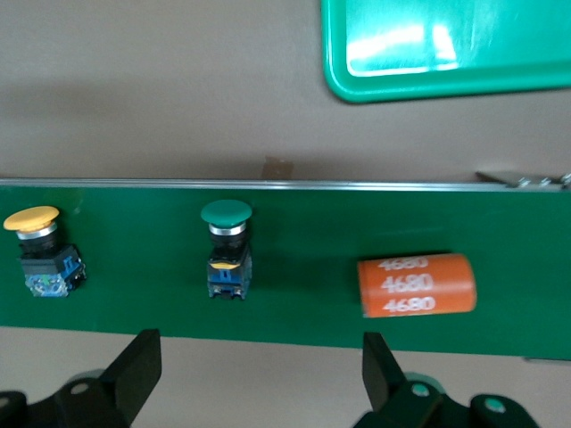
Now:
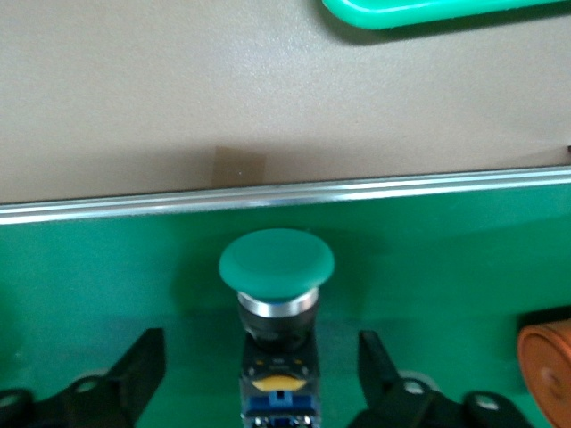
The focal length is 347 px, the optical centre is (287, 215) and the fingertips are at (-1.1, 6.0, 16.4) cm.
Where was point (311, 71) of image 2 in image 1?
[322, 118]
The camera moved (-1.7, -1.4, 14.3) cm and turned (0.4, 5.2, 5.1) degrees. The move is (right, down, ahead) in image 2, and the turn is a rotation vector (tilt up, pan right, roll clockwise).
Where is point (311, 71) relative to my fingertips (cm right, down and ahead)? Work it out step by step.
Match in image 1: (322, 118)
Lens distortion: small
With the camera's turn undone = (322, 118) rotated by (-0.4, -5.2, -5.1) degrees = (282, 120)
Shift in y = 120 − 71 = 49 px
Pixels from centre = 120 − 215 = -95 px
Depth = (focal length × move down − pixels from centre × move ahead) ÷ shift = (347 × (-1.4) − (-95) × 14.3) ÷ 49 = (-485.8 − (-1358.5)) ÷ 49 = 872.7 ÷ 49 = 17.8 cm
Right of the camera = (x − centre x) × depth ÷ focal length = (311 − 287) × 17.8 ÷ 347 = 1.2 cm
Down from the camera = (y − centre y) × depth ÷ focal length = (71 − 215) × 17.8 ÷ 347 = -7.4 cm
Offset = (right, down, depth) − fingertips = (1.2, -7.4, 17.8) − (-1.1, 6.0, 16.4) = (2.3, -13.4, 1.4) cm
Between the fingers? no
